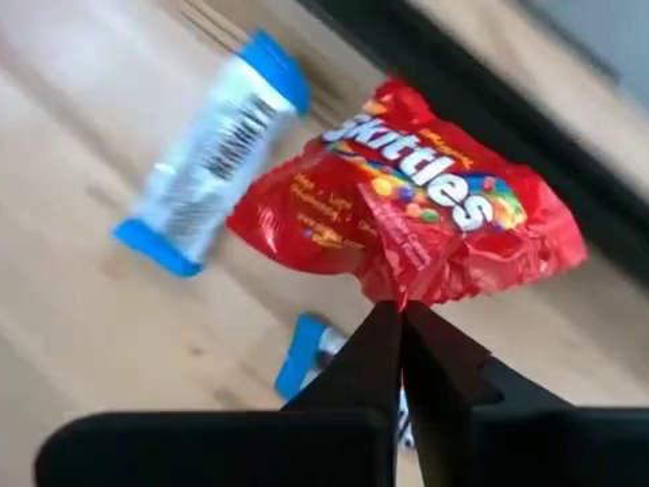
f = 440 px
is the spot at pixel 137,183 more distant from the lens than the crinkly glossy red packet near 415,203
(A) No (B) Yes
B
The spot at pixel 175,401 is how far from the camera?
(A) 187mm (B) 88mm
A
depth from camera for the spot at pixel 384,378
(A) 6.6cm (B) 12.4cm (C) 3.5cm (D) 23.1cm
A
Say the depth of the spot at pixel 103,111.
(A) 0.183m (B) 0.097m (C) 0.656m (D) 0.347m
A
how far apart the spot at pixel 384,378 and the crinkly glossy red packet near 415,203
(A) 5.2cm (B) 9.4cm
A
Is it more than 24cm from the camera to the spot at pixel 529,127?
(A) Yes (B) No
B
